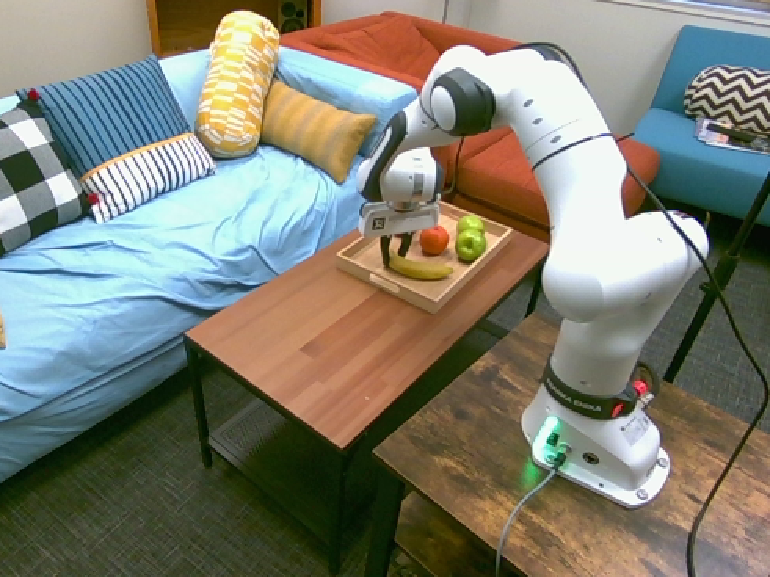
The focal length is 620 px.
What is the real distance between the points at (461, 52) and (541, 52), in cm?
13.4
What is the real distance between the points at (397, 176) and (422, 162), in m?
0.068
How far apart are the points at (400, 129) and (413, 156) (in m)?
0.177
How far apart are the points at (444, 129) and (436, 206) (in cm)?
38.6
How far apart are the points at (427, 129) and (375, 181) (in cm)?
18.0
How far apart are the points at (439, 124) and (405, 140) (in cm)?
7.6
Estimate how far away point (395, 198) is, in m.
1.301
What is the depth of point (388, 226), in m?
1.465
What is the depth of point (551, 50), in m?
0.939
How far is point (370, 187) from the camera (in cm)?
128.3
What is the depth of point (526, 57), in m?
0.921
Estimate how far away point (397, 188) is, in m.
1.287
